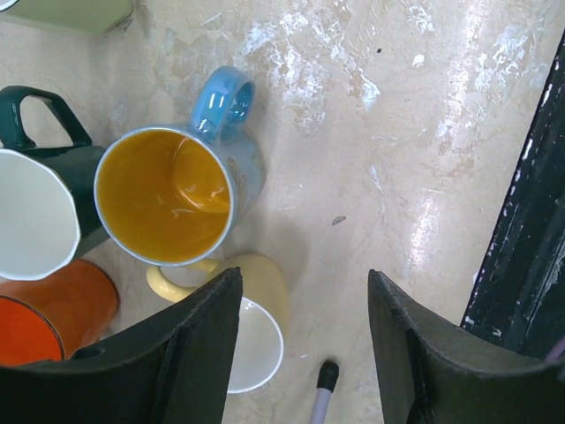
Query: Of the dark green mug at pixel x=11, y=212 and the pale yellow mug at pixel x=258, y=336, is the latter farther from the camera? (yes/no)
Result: Yes.
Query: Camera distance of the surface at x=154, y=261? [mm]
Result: 242 millimetres.
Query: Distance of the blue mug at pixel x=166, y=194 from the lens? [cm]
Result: 30.9 centimetres.
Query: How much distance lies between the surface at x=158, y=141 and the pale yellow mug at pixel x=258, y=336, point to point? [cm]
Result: 17.2 centimetres.
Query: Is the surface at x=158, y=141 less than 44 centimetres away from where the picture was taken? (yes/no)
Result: Yes.
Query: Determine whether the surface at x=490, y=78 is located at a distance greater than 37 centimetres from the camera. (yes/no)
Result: No.
